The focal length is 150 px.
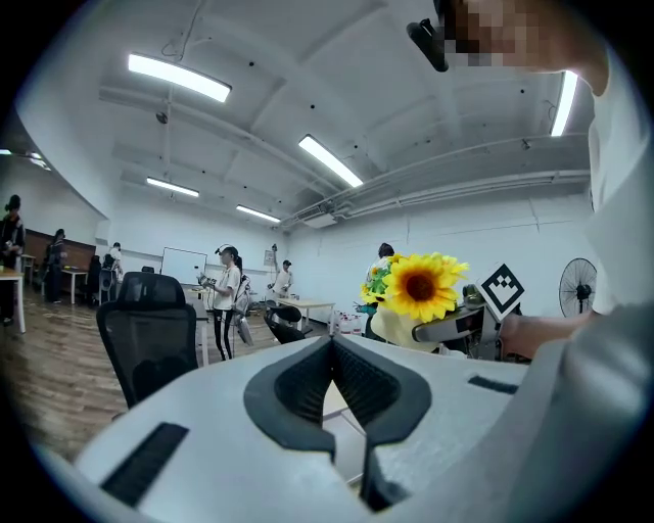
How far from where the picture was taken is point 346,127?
2.199 m

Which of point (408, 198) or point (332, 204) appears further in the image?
point (332, 204)

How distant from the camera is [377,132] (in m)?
2.266

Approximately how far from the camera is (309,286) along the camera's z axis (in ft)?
16.314

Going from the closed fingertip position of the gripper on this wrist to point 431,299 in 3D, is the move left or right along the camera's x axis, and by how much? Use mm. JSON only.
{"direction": "right", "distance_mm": 120}

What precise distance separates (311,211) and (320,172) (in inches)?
45.84

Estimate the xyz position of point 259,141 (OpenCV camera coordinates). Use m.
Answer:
(-1.221, -2.084, 2.183)

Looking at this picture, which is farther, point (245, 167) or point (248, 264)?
point (248, 264)

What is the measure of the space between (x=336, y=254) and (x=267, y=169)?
2.860 m

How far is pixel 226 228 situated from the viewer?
451.3 centimetres

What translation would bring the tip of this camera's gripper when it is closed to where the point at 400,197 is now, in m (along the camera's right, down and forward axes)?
(1.383, -1.273, 2.632)

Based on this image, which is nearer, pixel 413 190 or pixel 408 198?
pixel 408 198

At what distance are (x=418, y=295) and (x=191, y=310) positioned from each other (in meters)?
1.067

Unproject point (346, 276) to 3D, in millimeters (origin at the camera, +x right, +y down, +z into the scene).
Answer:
(485, 436, 4072)

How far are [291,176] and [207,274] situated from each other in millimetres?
3775

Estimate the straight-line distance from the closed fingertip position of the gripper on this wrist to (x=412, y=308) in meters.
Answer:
0.111

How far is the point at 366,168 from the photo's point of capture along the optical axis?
3143 mm

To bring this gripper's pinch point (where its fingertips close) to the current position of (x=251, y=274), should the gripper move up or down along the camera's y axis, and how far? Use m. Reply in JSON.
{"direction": "down", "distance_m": 0.454}

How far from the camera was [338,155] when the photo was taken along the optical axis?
2847 millimetres

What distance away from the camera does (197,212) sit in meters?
3.812

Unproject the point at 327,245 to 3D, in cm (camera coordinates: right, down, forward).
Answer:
(-3.7, -44.2, 472.1)

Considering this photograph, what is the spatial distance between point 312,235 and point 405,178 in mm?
3368

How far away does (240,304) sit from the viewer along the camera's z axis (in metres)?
1.650

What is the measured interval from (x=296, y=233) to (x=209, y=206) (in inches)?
125.07

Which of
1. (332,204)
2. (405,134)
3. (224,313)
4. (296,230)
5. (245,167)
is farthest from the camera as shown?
(296,230)

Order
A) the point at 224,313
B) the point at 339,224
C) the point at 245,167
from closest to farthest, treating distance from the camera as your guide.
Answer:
the point at 224,313 → the point at 245,167 → the point at 339,224

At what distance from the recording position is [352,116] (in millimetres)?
2002
